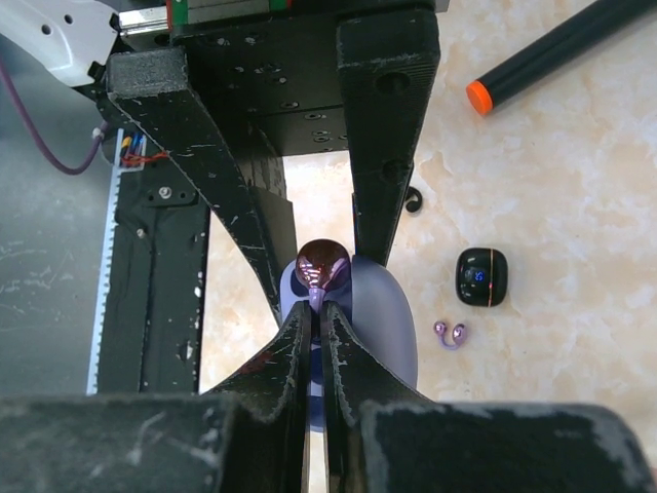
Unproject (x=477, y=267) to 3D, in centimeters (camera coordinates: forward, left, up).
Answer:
(39.4, -13.3, -1.9)

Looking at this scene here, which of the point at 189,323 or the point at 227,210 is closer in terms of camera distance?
the point at 227,210

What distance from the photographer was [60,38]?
347 millimetres

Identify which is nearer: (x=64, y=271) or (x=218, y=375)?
(x=218, y=375)

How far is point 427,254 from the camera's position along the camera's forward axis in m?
0.430

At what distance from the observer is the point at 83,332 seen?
1.619ft

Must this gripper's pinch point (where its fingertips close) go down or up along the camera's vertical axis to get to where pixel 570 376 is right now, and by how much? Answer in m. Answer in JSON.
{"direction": "down", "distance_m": 0.091}

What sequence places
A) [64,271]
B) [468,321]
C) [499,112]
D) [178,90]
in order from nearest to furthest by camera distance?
[178,90] → [468,321] → [499,112] → [64,271]

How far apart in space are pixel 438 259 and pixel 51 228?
17.91 inches

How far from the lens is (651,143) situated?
0.404m

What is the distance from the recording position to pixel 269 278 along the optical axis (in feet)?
0.526

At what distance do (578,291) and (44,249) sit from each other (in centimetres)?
58.2

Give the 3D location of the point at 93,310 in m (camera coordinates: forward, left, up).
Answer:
(0.496, 0.263, -0.072)

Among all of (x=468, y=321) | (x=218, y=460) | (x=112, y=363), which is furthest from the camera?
(x=112, y=363)

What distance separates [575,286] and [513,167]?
0.407 feet

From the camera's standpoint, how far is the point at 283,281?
153 mm

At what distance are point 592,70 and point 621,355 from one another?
0.272 m

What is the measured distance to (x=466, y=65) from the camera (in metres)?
0.462

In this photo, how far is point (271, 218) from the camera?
0.507 feet

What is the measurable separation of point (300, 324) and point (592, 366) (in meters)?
0.359

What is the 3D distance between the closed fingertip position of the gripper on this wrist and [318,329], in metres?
0.022

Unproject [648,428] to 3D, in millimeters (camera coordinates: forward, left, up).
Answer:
(358, -263, -150)

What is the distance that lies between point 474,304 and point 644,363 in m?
0.146

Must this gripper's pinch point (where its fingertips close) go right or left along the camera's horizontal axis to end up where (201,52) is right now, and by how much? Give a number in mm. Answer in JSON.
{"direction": "left", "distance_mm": 28}

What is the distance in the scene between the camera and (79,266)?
1.685 feet

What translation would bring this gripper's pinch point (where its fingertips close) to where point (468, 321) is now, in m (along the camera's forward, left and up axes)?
(0.260, -0.133, -0.048)
